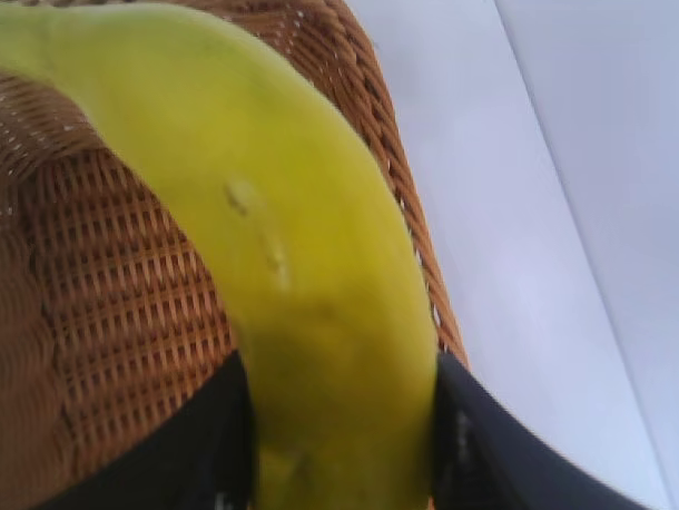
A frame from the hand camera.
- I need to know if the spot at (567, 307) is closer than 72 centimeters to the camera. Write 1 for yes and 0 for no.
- 1
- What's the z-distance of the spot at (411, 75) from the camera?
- 34.4 centimeters
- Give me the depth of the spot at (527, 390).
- 35.3 centimeters
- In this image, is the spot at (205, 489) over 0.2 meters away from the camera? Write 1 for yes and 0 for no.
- 0
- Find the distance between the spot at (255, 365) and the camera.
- 10.0 centimeters
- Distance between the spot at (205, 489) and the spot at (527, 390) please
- 31.0 centimeters
